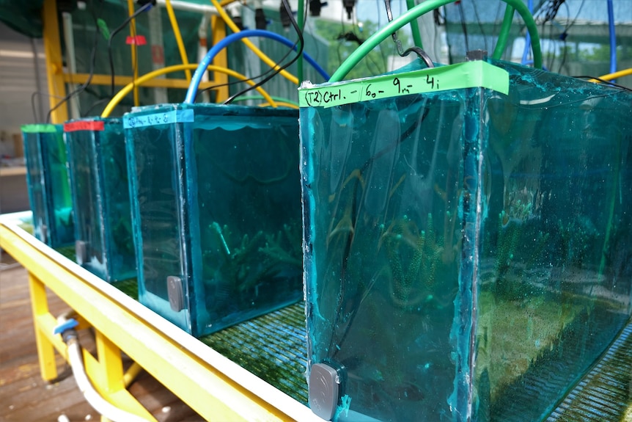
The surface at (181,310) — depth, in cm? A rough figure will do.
81 cm
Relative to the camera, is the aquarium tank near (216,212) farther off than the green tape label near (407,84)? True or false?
True
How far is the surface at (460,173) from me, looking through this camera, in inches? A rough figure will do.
19 in
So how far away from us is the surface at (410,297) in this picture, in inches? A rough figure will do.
21 in
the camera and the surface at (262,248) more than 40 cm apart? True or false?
True
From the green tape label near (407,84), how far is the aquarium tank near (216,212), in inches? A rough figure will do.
17 in
